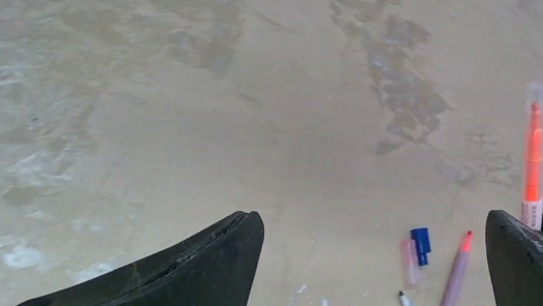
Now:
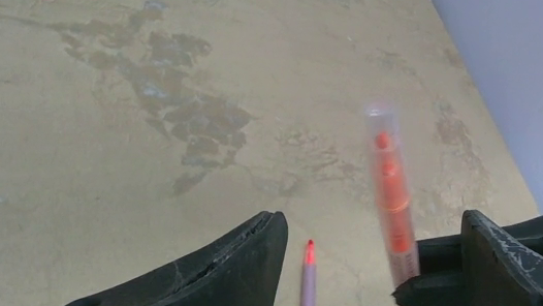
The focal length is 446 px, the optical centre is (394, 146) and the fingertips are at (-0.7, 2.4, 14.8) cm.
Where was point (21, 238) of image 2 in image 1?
[273, 150]
